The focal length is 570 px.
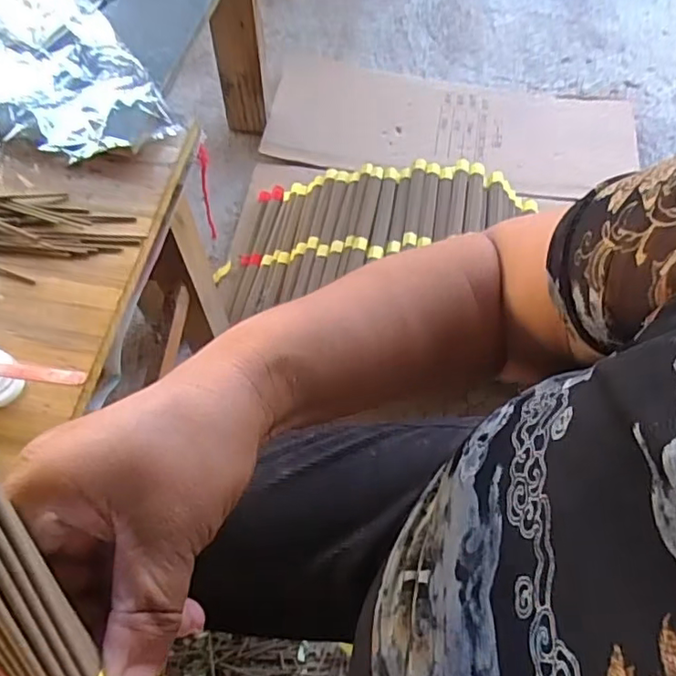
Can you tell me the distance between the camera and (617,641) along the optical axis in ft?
0.496

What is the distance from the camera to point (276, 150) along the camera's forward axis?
1136 mm

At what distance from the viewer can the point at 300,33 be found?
1.386m

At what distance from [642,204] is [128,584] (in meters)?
0.232

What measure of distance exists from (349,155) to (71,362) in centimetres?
83.1

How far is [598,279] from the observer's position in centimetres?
23.9

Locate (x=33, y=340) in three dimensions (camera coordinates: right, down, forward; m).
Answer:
(-0.231, 0.005, 0.445)

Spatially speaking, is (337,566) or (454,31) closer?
(337,566)

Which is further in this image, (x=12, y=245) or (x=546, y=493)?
(x=12, y=245)

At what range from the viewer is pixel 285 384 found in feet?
0.742

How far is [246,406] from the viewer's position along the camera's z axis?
208 millimetres

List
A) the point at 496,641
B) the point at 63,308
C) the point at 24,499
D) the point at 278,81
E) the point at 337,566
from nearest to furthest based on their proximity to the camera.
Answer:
the point at 24,499 < the point at 496,641 < the point at 337,566 < the point at 63,308 < the point at 278,81

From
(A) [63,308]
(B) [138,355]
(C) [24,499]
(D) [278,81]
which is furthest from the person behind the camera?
(D) [278,81]

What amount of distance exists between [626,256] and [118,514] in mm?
207

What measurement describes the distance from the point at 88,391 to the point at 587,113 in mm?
1169

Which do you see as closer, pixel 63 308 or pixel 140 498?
pixel 140 498

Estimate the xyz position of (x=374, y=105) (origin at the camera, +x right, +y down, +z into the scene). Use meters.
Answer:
(0.076, -0.461, 1.207)

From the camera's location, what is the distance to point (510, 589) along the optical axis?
0.632 ft

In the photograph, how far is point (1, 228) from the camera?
49.2cm

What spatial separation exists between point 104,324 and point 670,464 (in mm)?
409

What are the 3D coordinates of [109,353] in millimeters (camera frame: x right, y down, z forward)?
(-177, 15, 452)

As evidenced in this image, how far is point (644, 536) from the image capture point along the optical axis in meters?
0.159

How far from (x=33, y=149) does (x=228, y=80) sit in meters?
0.700
